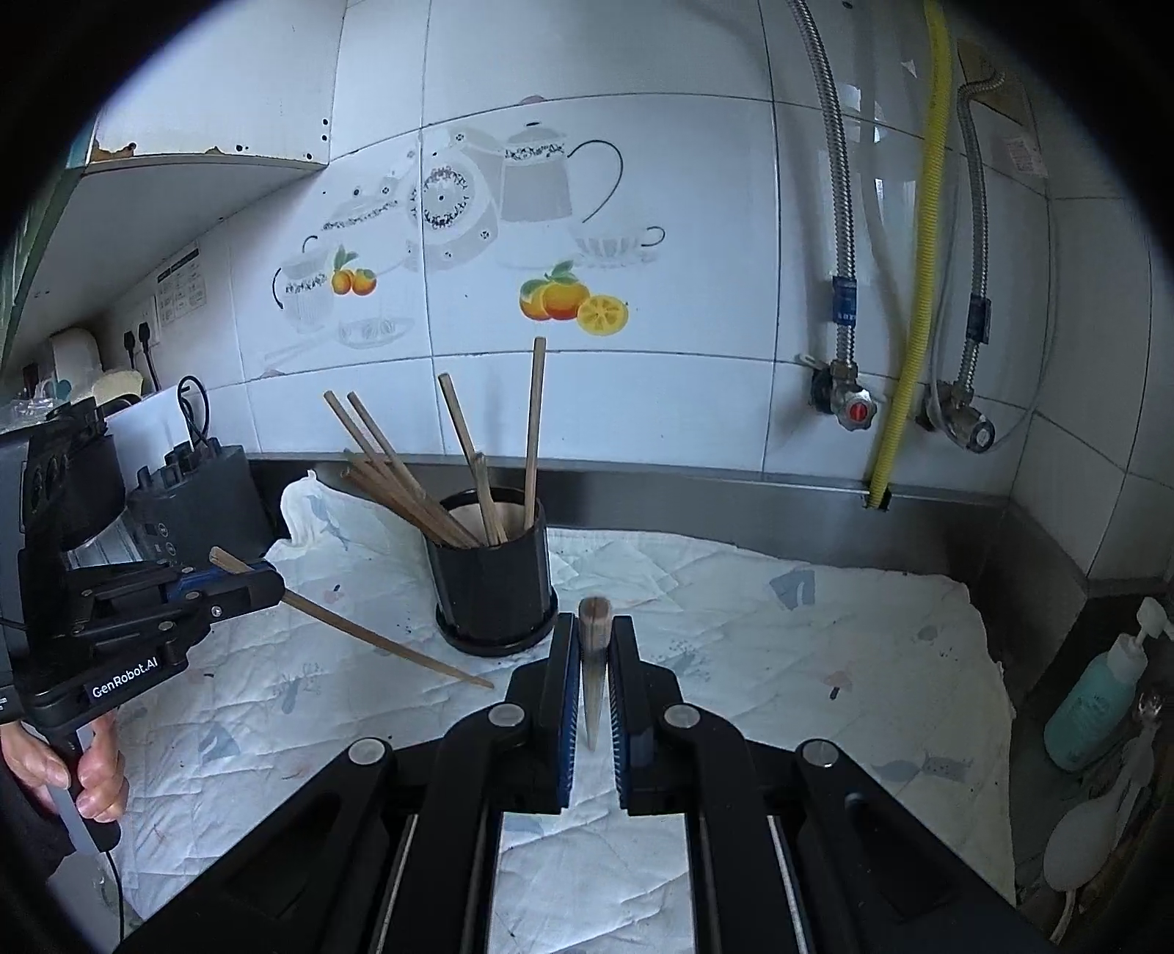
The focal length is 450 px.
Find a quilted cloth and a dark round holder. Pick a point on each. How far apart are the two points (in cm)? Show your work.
Quilted cloth: pixel (874, 660), depth: about 32.1 cm
Dark round holder: pixel (495, 597), depth: about 34.5 cm
Offset across the image: about 32.9 cm
Depth offset = 34.5 - 32.1 = 2.4 cm
Distance = sqrt(offset across the image^2 + depth offset^2) = sqrt(32.9^2 + 2.4^2) = 33.0 cm
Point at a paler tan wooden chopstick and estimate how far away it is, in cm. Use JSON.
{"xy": [218, 558], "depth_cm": 16.4}
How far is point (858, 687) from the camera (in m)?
0.304
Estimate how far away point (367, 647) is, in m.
0.367
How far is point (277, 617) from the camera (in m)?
0.390
